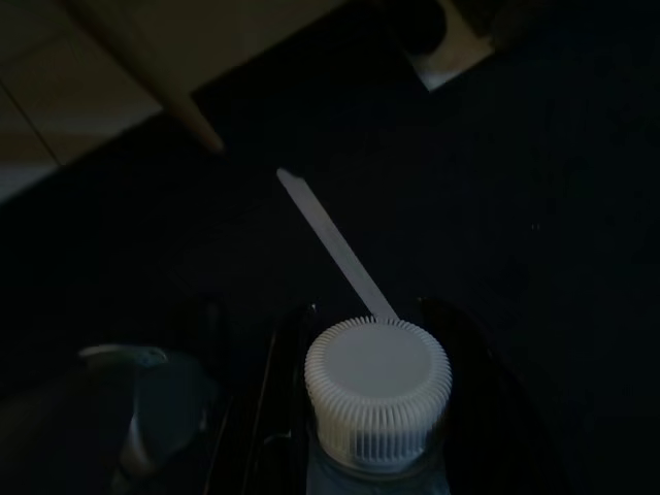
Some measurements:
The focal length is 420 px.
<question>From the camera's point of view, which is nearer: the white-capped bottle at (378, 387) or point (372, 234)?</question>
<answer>The white-capped bottle at (378, 387)</answer>
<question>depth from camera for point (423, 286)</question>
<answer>25.8 inches</answer>
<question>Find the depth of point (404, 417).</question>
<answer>2.5 inches</answer>
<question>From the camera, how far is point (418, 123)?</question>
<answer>26.7 inches</answer>
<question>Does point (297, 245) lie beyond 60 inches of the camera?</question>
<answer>No</answer>
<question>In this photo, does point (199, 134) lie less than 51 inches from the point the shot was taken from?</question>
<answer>Yes</answer>
